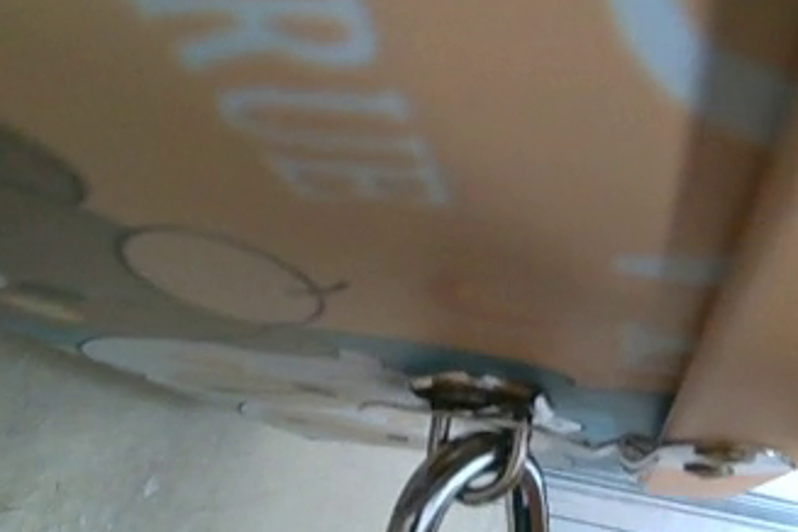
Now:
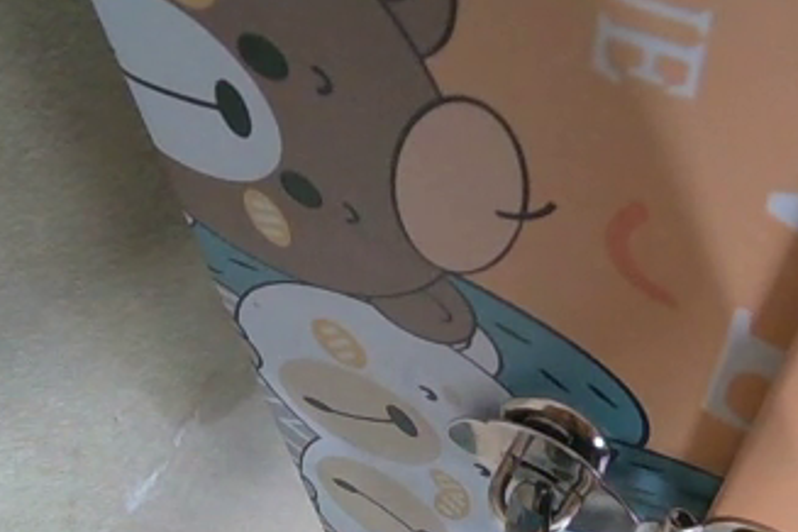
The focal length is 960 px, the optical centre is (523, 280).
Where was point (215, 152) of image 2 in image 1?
moved
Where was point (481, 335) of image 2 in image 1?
moved
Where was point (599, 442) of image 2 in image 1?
moved
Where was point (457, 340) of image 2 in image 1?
moved
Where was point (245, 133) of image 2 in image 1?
moved
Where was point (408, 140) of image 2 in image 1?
moved
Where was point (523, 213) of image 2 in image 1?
moved
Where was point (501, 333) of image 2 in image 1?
moved
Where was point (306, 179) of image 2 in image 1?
moved
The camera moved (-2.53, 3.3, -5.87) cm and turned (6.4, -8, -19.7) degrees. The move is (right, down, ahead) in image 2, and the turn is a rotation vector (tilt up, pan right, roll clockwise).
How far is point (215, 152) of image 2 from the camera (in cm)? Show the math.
Match in image 1: it moved, so can't triangulate
Depth by eye ≈ 8.4 cm
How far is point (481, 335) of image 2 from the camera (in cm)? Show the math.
Match in image 1: it moved, so can't triangulate
Depth by eye ≈ 8.8 cm
